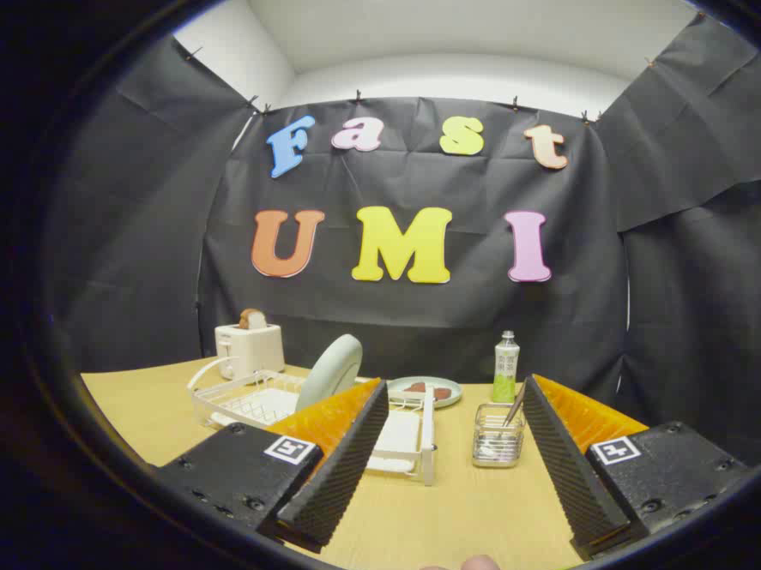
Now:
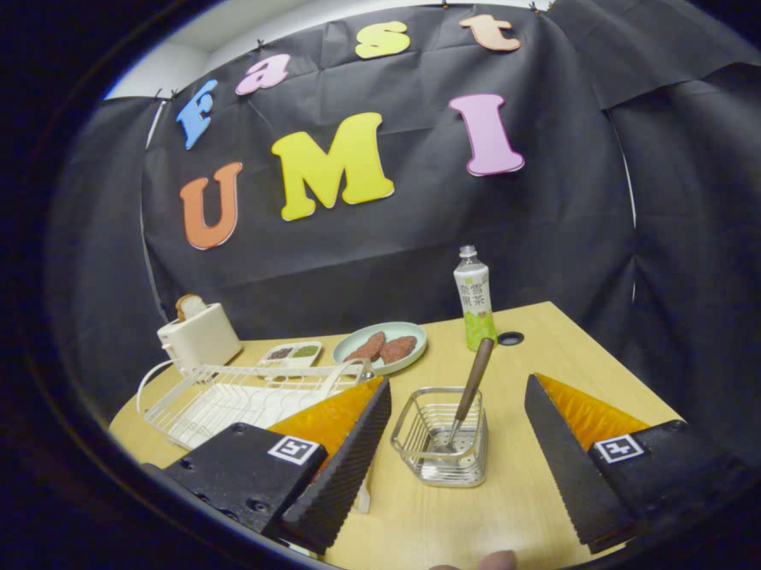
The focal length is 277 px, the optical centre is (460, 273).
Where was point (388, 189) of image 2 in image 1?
[445, 277]
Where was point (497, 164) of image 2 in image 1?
[530, 274]
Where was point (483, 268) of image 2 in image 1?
[516, 347]
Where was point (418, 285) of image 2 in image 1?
[450, 357]
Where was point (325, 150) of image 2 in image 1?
[402, 231]
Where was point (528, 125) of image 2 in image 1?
[560, 242]
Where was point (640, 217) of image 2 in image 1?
[632, 325]
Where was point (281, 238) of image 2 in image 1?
[346, 292]
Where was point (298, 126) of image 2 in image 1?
[383, 201]
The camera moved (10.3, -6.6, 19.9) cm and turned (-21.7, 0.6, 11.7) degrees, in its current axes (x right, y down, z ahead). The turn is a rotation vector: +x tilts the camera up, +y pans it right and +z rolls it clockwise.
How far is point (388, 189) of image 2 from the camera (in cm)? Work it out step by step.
Same point in image 1: (445, 277)
Lens distortion: too large to triangulate
Depth ≈ 70.4 cm
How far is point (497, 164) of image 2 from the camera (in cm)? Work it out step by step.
Same point in image 1: (530, 274)
Lens distortion: too large to triangulate
Depth ≈ 71.8 cm
